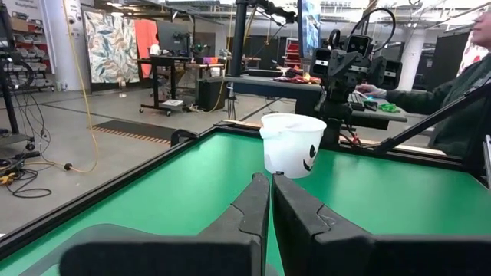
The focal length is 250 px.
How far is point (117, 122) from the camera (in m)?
3.736
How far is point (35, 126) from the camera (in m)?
3.227
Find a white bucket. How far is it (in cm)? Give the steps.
Pixel: (292, 131)
Opposite edges: (263, 141), (317, 150)
Apparent span = sqrt((317 - 263)^2 + (150 - 141)^2) = 55 px
Actual span: about 11.7 cm
Depth = focal length * actual span / apparent span = 250 * 11.7 / 55 = 53.2 cm
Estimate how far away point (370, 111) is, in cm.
101.6
